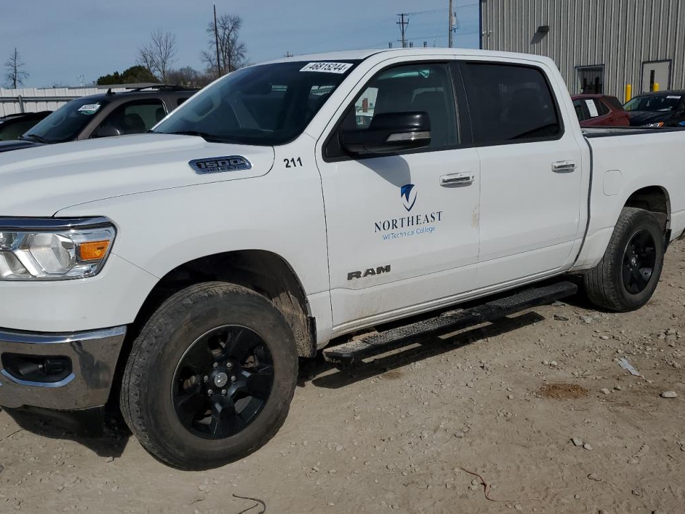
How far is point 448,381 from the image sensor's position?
4.47 metres

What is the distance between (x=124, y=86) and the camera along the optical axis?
1269 centimetres

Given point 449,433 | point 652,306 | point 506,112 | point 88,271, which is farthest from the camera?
point 652,306

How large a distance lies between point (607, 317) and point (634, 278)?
391mm

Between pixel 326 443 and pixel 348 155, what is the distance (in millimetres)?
1533

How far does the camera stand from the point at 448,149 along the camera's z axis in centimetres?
418

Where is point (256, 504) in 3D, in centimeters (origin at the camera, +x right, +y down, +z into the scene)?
(-39, 113, 318)

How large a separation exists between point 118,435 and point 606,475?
8.23 ft

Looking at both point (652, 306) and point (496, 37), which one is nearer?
point (652, 306)

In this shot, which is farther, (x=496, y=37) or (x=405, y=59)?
(x=496, y=37)

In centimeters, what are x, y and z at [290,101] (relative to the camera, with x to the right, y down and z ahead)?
(-30, -89, 394)

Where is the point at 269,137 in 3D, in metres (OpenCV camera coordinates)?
(-0.39, -0.64, 3.71)

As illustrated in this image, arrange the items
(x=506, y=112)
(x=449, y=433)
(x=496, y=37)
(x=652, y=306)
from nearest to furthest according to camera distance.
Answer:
(x=449, y=433)
(x=506, y=112)
(x=652, y=306)
(x=496, y=37)

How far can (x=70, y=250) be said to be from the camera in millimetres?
2806

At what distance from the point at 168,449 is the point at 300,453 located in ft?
2.47

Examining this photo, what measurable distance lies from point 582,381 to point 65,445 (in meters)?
3.12

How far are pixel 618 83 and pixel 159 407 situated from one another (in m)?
27.0

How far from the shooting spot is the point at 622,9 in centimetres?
2608

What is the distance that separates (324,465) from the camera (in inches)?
138

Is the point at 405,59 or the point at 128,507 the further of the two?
the point at 405,59

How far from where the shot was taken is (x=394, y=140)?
137 inches

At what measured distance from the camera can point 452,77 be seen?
172 inches

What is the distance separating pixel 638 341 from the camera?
5.20 m
